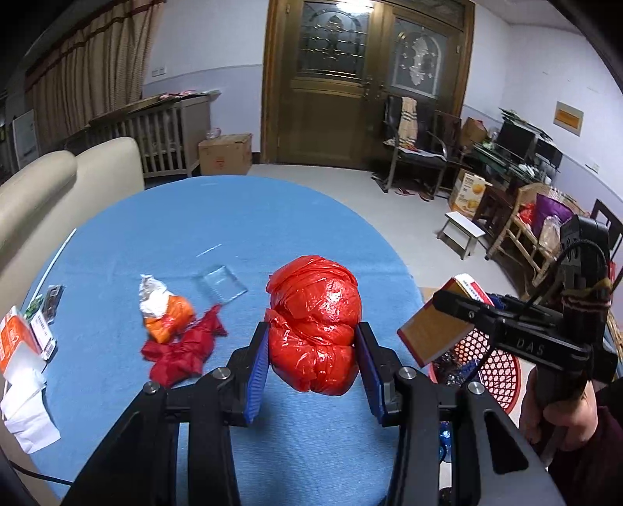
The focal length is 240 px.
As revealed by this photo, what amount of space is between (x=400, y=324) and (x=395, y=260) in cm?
14.6

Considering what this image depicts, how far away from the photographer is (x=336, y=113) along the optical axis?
83.93 inches

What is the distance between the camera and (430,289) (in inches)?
24.11

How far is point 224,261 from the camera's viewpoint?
1.277 feet

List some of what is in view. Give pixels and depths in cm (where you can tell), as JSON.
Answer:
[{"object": "stuffed red plastic bag", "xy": [315, 323], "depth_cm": 11.1}, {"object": "stool", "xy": [467, 230], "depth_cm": 139.5}, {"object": "blue round table", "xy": [234, 218], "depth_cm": 49.1}, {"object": "clear plastic tray", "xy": [222, 282]}, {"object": "cream sofa", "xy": [58, 194]}, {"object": "red mesh basket", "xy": [502, 369]}]

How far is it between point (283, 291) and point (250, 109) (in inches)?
101.71

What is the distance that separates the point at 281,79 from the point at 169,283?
244.1cm

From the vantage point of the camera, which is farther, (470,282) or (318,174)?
(318,174)

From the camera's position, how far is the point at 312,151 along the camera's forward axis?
7.980ft

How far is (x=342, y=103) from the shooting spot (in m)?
2.052

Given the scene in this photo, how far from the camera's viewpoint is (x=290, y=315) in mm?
115

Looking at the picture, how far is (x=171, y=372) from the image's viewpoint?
0.706 ft

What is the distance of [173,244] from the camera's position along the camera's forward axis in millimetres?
414

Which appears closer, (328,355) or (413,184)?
(328,355)

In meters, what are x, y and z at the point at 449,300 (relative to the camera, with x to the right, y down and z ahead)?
(0.109, 0.026, 0.165)

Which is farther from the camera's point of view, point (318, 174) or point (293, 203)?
point (318, 174)

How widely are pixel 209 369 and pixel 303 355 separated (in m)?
0.207

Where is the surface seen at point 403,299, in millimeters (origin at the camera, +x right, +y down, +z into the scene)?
(147, 50, 359)
